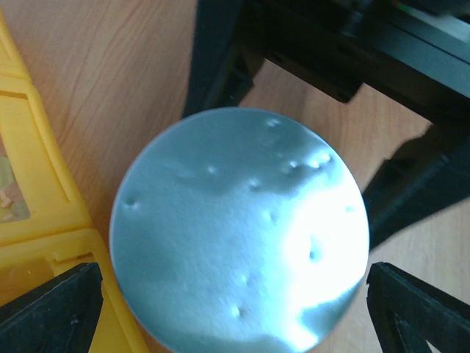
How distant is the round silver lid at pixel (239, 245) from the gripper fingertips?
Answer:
approx 15 mm
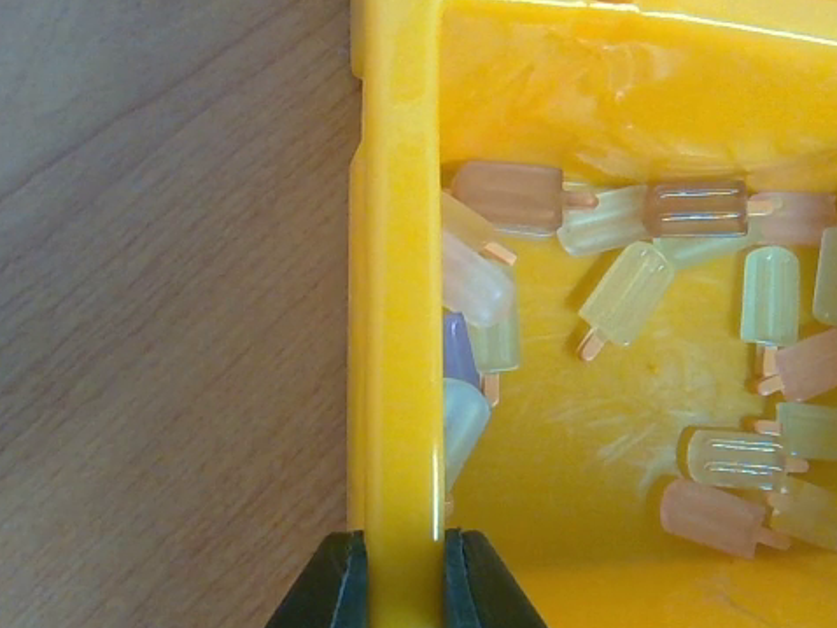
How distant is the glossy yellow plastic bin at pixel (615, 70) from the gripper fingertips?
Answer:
approx 88 mm
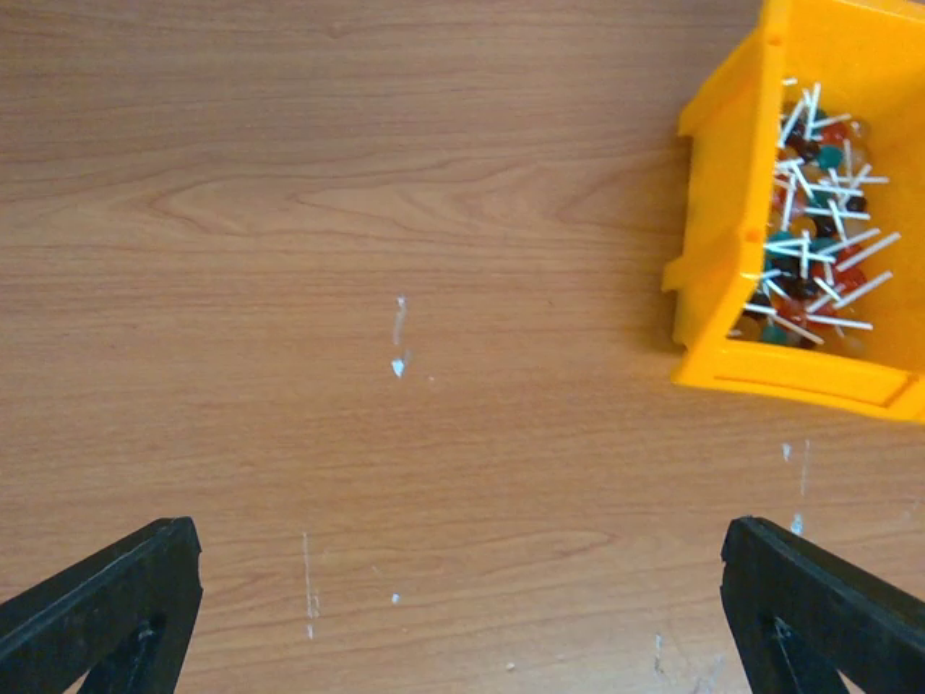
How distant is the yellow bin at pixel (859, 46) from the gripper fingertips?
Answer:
approx 310 mm
